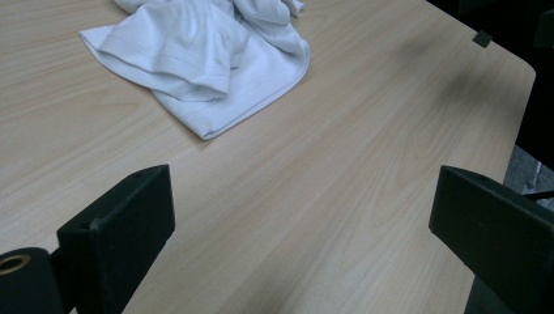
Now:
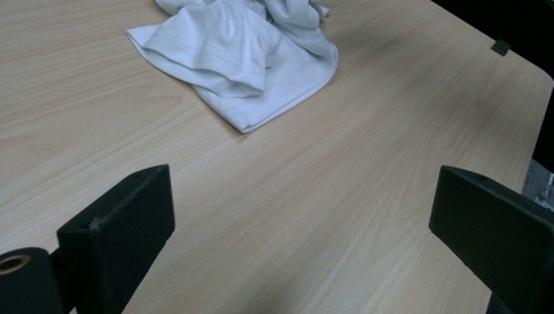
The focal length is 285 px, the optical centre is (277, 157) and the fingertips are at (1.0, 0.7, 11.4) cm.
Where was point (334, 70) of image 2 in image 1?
[306, 68]
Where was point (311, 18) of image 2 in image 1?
[281, 14]
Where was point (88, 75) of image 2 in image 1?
[34, 82]
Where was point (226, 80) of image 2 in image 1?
[187, 83]
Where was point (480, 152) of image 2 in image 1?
[459, 149]
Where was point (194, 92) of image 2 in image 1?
[152, 97]
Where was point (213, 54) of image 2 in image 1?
[173, 56]
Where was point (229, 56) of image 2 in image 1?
[189, 58]
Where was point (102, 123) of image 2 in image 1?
[48, 135]
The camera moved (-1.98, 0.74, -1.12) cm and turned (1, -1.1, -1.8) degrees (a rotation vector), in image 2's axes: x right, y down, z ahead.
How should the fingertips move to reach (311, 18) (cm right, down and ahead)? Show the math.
Same point in image 1: (281, 14)
Lens distortion: small
Without the rotation = (281, 14) rotated by (-1, 1.1, 1.8) degrees = (291, 20)
Disparity in x = 291 − 311 = -20 px
Pixels from centre = 291 − 277 = 14 px
Depth = (focal length × move right − pixels from centre × move ahead) ÷ disparity = (285 × (-1.98) − 14 × (-1.12)) ÷ (-20) = (-564.3 − (-15.68)) ÷ (-20) = -548.62 ÷ (-20) = 27.4 cm
Right of the camera = (x − centre x) × depth ÷ focal length = (311 − 277) × 27.4 ÷ 285 = 3.3 cm
Down from the camera = (y − centre y) × depth ÷ focal length = (18 − 157) × 27.4 ÷ 285 = -13.4 cm
From the fingertips = (right, down, depth) − fingertips = (3.3, -13.4, 27.4) − (1.0, 0.7, 11.4) = (2.3, -14.1, 16.0) cm
Between the fingers? no
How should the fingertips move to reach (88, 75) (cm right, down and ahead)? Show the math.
Same point in image 1: (34, 82)
Lens distortion: small
Without the rotation = (34, 82) rotated by (-1, 1.1, 1.8) degrees = (47, 81)
Disparity in x = 47 − 88 = -41 px
Pixels from centre = 47 − 277 = -230 px
Depth = (focal length × move right − pixels from centre × move ahead) ÷ disparity = (285 × (-1.98) − (-230) × (-1.12)) ÷ (-41) = (-564.3 − 257.6) ÷ (-41) = -821.9 ÷ (-41) = 20.0 cm
Right of the camera = (x − centre x) × depth ÷ focal length = (88 − 277) × 20.0 ÷ 285 = -13.3 cm
Down from the camera = (y − centre y) × depth ÷ focal length = (75 − 157) × 20.0 ÷ 285 = -5.8 cm
From the fingertips = (right, down, depth) − fingertips = (-13.3, -5.8, 20.0) − (1.0, 0.7, 11.4) = (-14.3, -6.5, 8.6) cm
Between the fingers? no
